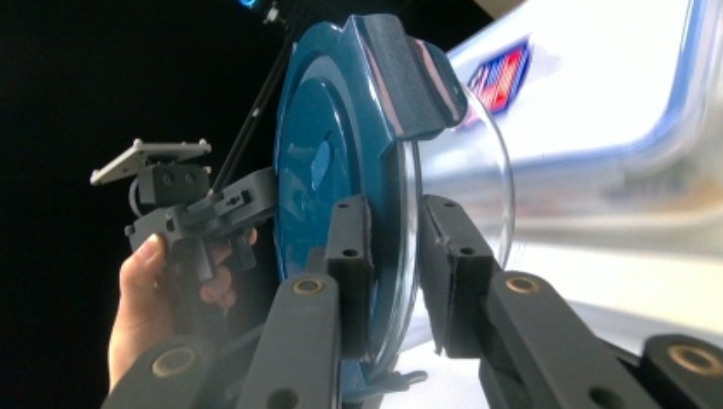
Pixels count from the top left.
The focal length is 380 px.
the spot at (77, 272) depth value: 39.9 inches.
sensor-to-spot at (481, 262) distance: 2.9 inches.
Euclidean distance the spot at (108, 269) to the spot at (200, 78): 26.0 inches.
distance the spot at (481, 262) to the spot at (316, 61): 5.0 inches.
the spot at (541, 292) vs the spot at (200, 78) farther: The spot at (200, 78).
